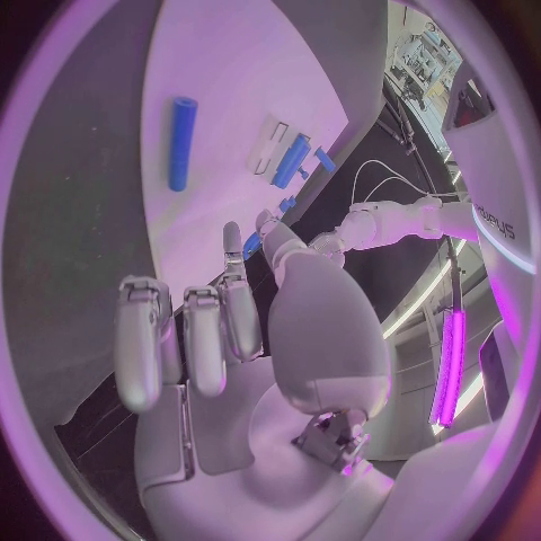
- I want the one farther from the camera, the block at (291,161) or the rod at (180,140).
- the block
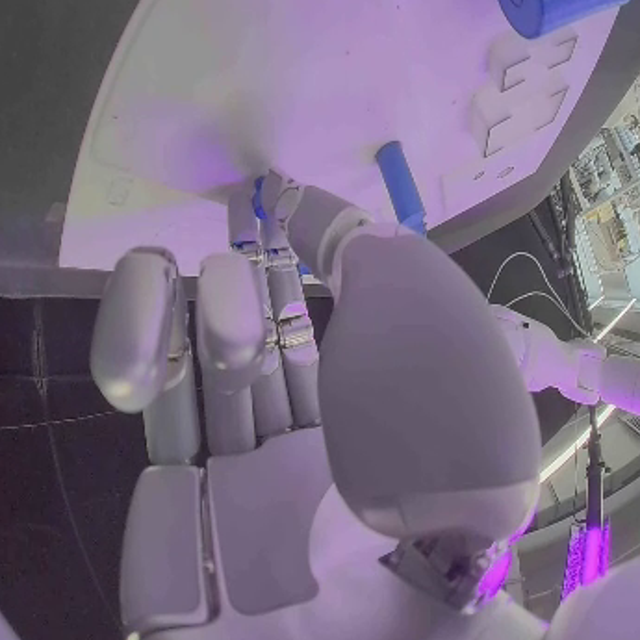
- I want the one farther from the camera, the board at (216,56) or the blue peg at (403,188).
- the blue peg
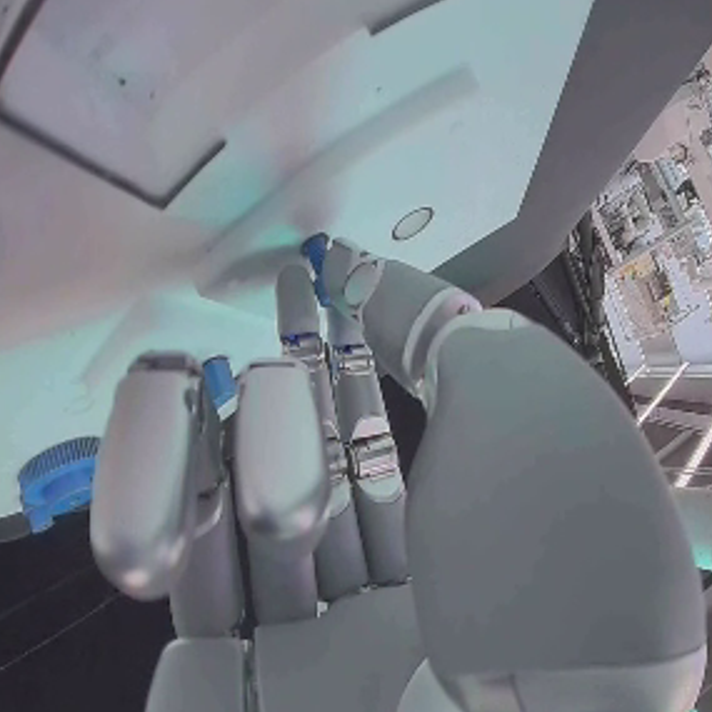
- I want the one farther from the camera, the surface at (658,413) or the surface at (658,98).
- the surface at (658,413)
